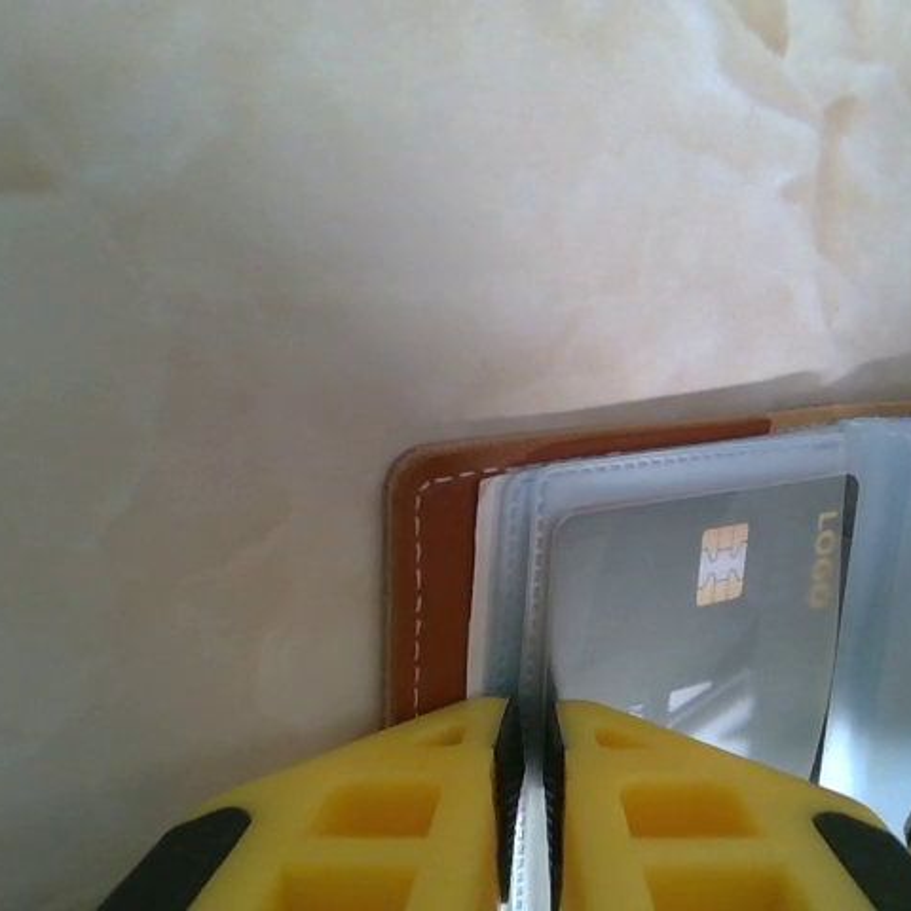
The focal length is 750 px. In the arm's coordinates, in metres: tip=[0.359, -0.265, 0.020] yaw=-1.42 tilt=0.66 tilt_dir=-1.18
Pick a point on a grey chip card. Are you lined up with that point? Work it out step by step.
Grey chip card: at (687, 608)
Where the gripper would land if it went straight down: (529, 734)
Error right in the image ≈ 0.024 m
Error up in the image ≈ 0.011 m
Image right, in the arm's axes = (cos(yaw), sin(yaw)) = (cos(-1.42), sin(-1.42)) = (0.150, -0.989)
Image up, in the arm's axes = (-sin(yaw), cos(yaw)) = (0.989, 0.150)
Move = error right × image right + error up × image up = 0.024 × (0.150, -0.989) + 0.011 × (0.989, 0.150) = (0.014, -0.022) m
Target = tip + move = (0.359, -0.265) + (0.014, -0.022) = (0.373, -0.287) m
Distance to move = √(0.014² + (-0.022)²) = 0.026 m
Lined up (within 0.02 m)? 0.026 ≥ 0.02, so no
